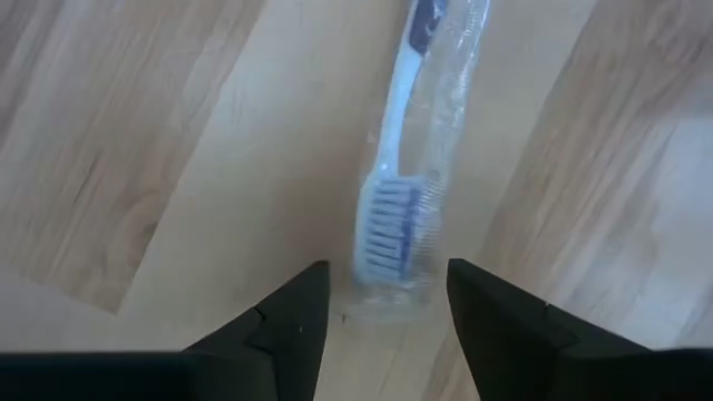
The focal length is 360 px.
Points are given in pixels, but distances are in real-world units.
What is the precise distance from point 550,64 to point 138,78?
121 mm

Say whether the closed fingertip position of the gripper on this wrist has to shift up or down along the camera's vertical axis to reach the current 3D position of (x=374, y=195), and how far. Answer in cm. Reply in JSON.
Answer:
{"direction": "up", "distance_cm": 2.1}

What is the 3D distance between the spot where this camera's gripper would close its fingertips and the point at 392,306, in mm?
14

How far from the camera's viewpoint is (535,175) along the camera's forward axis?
4.56 inches

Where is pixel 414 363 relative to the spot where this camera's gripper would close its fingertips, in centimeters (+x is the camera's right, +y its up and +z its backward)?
(0.8, -3.3, -0.8)

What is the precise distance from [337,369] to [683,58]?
0.501 feet

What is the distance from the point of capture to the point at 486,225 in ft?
0.379

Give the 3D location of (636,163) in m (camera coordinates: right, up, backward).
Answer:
(0.094, 0.014, -0.121)

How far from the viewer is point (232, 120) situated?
0.101m

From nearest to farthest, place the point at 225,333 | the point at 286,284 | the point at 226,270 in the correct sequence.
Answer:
1. the point at 225,333
2. the point at 286,284
3. the point at 226,270

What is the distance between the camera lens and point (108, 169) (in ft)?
0.321

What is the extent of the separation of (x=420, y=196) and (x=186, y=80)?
0.071 metres

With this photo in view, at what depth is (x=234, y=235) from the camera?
105mm

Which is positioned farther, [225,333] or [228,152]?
[228,152]

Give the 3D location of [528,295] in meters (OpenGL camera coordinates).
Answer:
(0.037, -0.020, -0.079)

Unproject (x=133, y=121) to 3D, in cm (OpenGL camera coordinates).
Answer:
(-6.1, 2.2, -9.7)

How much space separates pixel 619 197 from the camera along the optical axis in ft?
0.398

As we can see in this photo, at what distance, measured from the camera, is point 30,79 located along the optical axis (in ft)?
0.304

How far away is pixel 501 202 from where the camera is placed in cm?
11.5

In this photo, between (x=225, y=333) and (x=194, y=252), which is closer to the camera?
(x=225, y=333)

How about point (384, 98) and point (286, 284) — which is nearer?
point (286, 284)

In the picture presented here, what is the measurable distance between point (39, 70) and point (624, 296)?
0.631 ft

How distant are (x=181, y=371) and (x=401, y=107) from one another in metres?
0.089

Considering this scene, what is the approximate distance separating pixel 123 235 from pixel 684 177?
0.182 m

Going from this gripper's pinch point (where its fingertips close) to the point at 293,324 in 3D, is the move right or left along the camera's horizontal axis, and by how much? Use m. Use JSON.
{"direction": "left", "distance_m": 0.022}

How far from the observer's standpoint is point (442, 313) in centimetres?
11.7

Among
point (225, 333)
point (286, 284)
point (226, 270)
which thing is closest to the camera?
point (225, 333)
